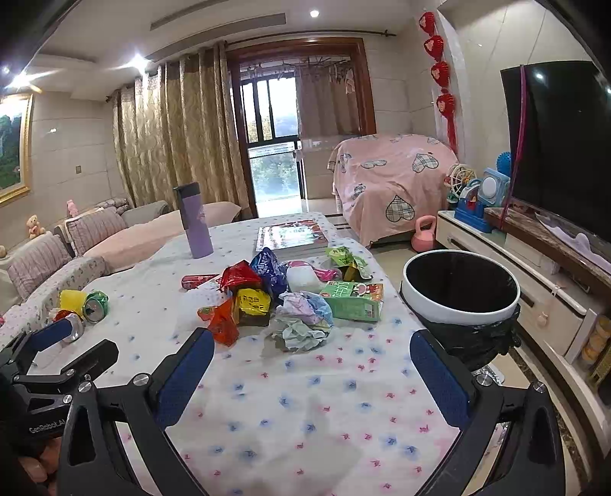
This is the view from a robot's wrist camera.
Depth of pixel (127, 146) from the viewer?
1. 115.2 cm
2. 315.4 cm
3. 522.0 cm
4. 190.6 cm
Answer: 4
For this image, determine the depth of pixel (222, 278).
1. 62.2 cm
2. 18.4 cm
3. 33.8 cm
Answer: 3
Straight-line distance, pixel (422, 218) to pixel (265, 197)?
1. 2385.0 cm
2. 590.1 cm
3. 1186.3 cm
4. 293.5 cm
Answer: 4
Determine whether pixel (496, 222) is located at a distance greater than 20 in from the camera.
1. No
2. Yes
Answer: 2
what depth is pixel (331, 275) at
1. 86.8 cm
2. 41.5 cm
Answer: 2
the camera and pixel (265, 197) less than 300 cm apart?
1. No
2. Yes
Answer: 1
